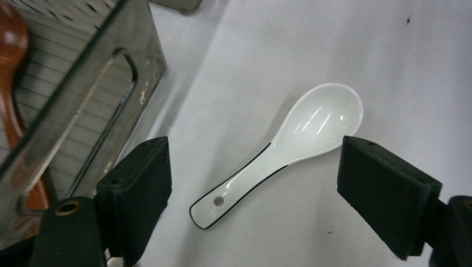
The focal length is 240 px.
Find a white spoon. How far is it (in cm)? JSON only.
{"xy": [323, 119], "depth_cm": 16.4}
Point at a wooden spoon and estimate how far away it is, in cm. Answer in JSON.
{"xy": [13, 30], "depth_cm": 16.2}
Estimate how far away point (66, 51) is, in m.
0.179
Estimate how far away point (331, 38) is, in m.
0.206
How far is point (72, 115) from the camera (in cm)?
10.1
